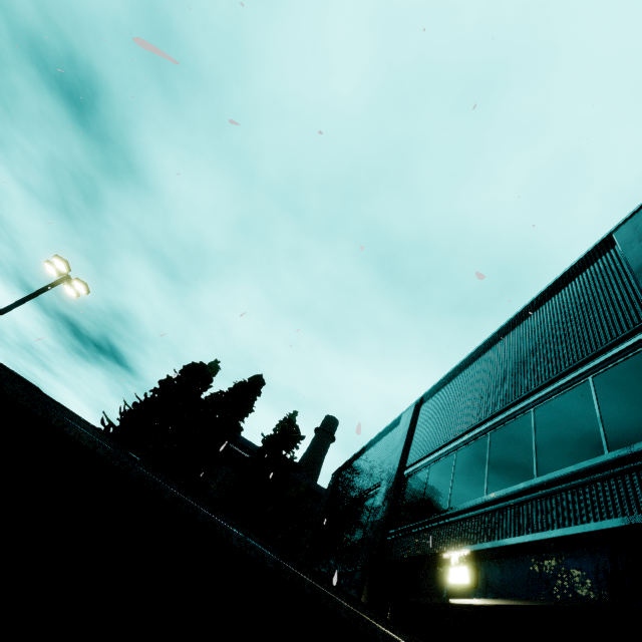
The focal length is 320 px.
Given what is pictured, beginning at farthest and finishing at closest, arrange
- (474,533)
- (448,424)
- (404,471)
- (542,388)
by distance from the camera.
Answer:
(404,471), (448,424), (542,388), (474,533)

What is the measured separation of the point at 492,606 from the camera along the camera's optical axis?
4238 millimetres

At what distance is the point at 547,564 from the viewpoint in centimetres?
388

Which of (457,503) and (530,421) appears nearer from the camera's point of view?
(530,421)

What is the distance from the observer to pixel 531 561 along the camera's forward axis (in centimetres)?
409

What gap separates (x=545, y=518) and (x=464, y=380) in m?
4.79

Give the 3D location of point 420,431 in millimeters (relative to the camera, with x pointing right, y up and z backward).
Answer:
(3036, -3372, -9766)

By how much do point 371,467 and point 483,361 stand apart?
21.3 feet

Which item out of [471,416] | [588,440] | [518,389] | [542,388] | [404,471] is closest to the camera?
[588,440]

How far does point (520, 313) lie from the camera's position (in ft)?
24.5

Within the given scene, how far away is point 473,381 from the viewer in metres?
8.28

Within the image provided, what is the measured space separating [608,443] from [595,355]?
4.72ft

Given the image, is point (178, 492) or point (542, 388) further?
point (542, 388)

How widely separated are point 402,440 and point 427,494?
8.28ft

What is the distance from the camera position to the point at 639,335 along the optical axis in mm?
4402

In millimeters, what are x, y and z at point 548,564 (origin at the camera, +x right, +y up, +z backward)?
(2734, -2928, -3863)

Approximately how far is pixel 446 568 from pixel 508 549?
168 centimetres

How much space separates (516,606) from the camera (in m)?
3.91

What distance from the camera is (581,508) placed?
3.86 metres

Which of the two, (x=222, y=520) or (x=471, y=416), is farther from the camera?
(x=471, y=416)

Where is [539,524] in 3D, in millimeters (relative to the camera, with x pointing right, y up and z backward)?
(2902, -2702, -4270)

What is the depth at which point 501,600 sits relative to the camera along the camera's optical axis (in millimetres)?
4117

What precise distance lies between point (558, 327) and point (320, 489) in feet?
110
